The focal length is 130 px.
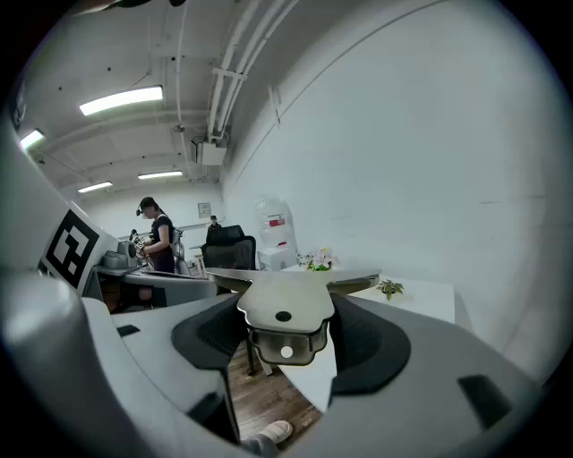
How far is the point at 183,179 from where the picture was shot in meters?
3.937

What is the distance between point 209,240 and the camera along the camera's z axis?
44.46 inches

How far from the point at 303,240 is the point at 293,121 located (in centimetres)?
105.5

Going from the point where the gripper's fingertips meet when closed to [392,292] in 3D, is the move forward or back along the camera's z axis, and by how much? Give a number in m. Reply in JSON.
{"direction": "forward", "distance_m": 0.258}

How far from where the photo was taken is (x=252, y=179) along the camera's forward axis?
1.947 metres

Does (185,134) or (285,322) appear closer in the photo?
(285,322)

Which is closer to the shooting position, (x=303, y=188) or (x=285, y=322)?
(x=285, y=322)

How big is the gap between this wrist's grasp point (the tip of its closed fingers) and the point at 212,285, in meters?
0.089

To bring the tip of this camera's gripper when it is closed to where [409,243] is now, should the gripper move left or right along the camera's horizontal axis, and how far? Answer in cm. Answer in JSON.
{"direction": "right", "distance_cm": 56.2}

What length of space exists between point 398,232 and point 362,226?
198mm

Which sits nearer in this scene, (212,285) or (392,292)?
(212,285)

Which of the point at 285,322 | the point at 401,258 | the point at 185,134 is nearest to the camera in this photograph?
the point at 285,322

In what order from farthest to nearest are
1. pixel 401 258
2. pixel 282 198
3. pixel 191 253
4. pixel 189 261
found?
pixel 191 253
pixel 189 261
pixel 282 198
pixel 401 258

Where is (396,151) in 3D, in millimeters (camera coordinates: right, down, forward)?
(493, -350, 468)

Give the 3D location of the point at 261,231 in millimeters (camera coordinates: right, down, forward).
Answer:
(-234, 25, 1213)

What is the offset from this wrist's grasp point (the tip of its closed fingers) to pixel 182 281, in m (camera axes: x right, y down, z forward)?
(-0.100, 0.001, 0.005)

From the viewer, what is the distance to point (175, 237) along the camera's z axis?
4.440ft

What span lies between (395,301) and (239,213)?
2.903 metres

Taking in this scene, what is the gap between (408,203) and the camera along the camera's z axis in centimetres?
47.6

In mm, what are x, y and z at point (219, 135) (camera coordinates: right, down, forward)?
(-1221, -1678, 2009)

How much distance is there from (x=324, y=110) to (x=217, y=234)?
1.306 m

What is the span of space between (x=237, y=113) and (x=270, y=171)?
73.14 inches

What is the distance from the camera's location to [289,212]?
49.52 inches

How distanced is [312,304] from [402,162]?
71.2 cm

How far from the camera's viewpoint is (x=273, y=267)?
1.107 meters

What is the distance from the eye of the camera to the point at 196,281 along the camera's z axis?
0.125m

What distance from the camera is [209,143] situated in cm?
225.0
